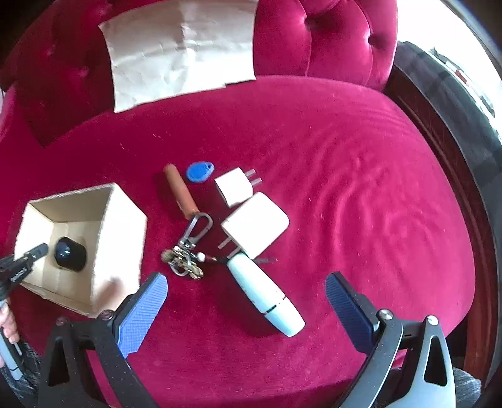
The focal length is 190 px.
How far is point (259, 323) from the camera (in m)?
0.16
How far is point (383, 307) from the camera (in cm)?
16.2
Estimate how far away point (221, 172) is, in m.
0.23
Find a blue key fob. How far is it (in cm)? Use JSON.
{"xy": [199, 172], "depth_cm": 22.0}
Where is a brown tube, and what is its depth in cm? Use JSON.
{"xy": [185, 201], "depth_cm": 19.6}
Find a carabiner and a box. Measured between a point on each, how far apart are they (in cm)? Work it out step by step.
Carabiner: pixel (187, 241), depth ≈ 18.9 cm
Box: pixel (100, 217), depth ≈ 18.8 cm
Gap across the image ≈ 12.6 cm
Depth gap = 18.9 - 18.8 = 0.1 cm
Total distance = √(gap across the image² + depth gap²) = √(12.6² + 0.1²) = 12.6 cm
